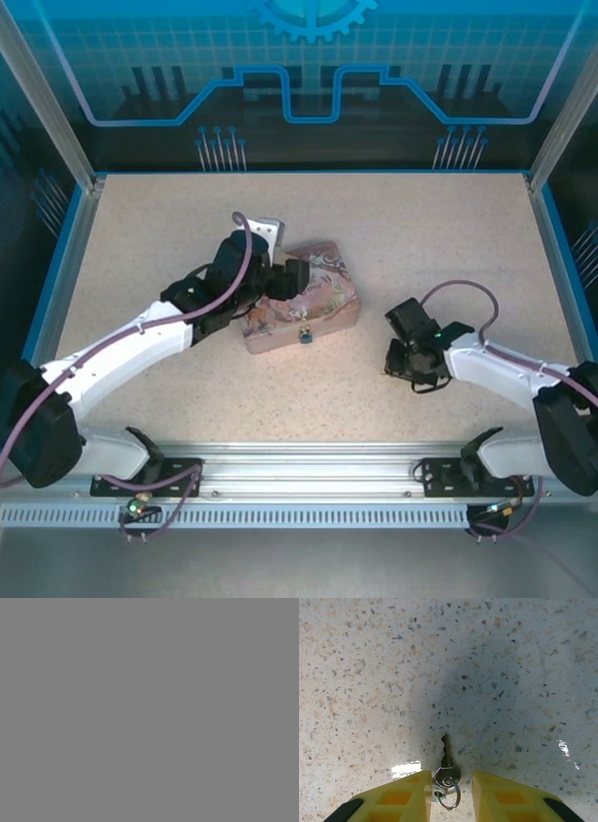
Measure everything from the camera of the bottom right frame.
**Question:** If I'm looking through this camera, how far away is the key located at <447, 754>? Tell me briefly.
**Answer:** Looks like 3.8 inches.

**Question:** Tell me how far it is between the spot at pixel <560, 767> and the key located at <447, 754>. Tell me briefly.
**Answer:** Around 2.2 inches, point to point.

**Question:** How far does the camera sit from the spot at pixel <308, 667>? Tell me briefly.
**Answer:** 4.0 inches, roughly.

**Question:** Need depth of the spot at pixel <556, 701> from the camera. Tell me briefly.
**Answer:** I'd estimate 3.3 inches.

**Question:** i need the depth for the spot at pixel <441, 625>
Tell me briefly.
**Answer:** Estimated at 3.3 inches.

